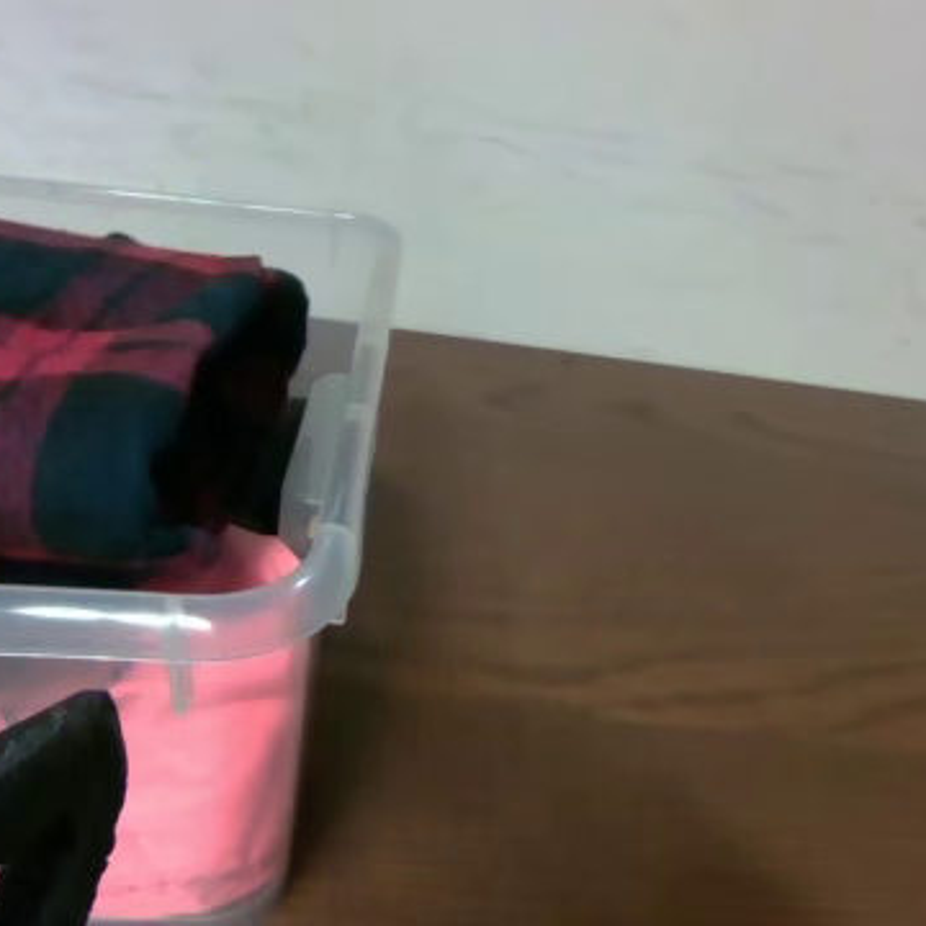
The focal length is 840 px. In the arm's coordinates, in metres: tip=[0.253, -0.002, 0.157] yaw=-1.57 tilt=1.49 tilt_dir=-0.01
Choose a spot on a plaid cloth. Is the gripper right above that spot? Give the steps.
Plaid cloth: pixel (6, 384)
Where the gripper would land: below the picture
Error right in the picture ≈ -0.111 m
Error up in the picture ≈ 0.093 m
Picture right, in the arm's axes = (cos(yaw), sin(yaw)) = (cos(-1.57), sin(-1.57)) = (0.001, -1.000)
Picture up, in the arm's axes = (-sin(yaw), cos(yaw)) = (1.000, 0.001)
Move = error right × picture right + error up × picture up = -0.111 × (0.001, -1.000) + 0.093 × (1.000, 0.001) = (0.093, 0.111) m
Target = tip + move = (0.253, -0.002) + (0.093, 0.111) = (0.346, 0.109) m
Distance to move = √(0.093² + 0.111²) = 0.145 m
Lined up (within 0.02 m)? 0.145 ≥ 0.02, so no
